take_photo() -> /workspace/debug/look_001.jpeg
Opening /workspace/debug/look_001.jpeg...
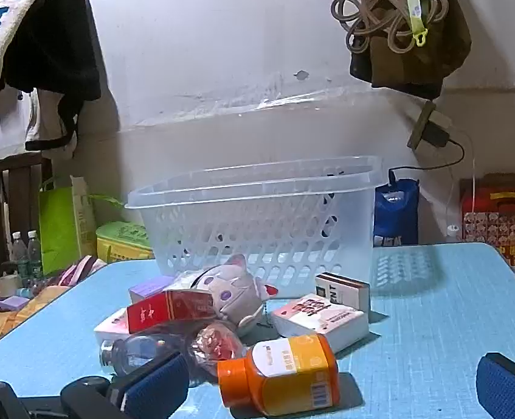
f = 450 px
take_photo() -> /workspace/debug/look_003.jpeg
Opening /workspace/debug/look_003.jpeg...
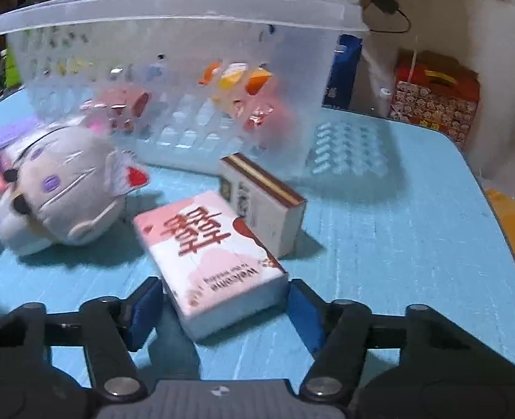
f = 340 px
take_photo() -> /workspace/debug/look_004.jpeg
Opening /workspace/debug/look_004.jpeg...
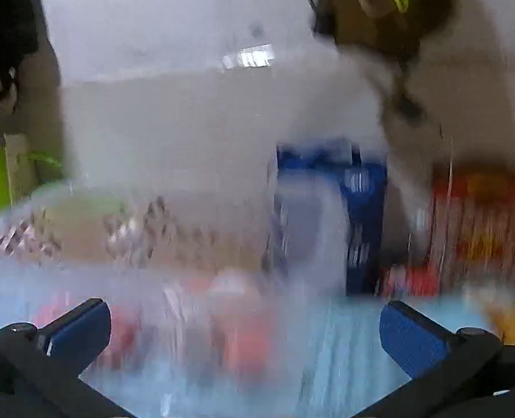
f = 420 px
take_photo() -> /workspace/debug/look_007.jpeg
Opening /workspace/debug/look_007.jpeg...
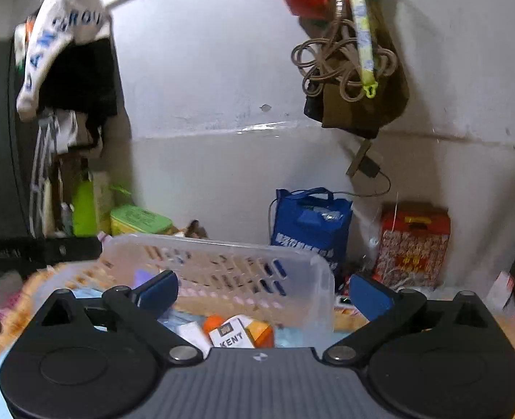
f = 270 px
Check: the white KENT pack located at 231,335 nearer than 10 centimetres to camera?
nope

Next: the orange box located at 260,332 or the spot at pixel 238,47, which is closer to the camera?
the orange box located at 260,332

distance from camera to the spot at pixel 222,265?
32.1 centimetres

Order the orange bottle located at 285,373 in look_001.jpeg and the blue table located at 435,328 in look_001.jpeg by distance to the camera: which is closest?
the orange bottle

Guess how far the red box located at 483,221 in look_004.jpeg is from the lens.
92.5 centimetres

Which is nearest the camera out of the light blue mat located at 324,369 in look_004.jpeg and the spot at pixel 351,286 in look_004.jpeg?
the light blue mat located at 324,369 in look_004.jpeg

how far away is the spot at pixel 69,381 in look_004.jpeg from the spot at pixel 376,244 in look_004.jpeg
95.0 centimetres

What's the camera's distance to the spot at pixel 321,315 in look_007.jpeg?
19.1 centimetres

